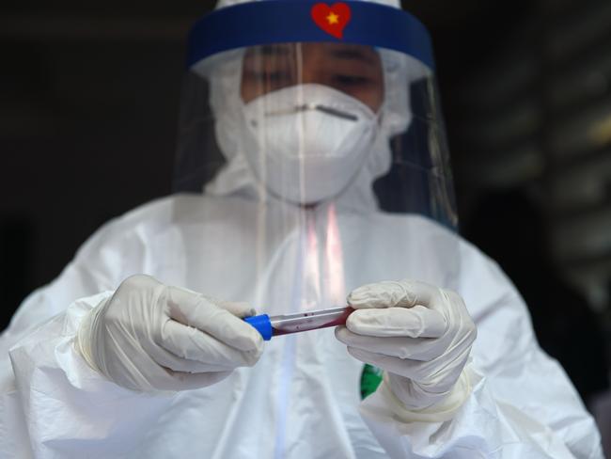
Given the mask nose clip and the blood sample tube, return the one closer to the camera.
The blood sample tube

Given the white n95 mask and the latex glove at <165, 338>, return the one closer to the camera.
The latex glove

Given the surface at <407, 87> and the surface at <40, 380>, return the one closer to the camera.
The surface at <40, 380>

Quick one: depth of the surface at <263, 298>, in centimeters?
Around 117.5 cm

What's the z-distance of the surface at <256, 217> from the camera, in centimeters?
Around 122.7 cm

